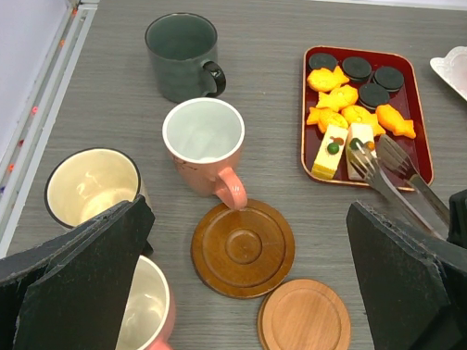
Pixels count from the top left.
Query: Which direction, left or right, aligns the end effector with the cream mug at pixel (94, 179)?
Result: Left, no doubt.
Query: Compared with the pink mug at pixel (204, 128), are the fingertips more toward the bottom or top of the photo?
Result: The fingertips are closer to the bottom edge than the pink mug at pixel (204, 128).
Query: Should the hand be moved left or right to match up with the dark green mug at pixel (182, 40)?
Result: I'd say left.
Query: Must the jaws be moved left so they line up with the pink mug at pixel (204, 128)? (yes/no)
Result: yes
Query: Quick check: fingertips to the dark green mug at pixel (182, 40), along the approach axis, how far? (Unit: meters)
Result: I'd say 0.370 meters.
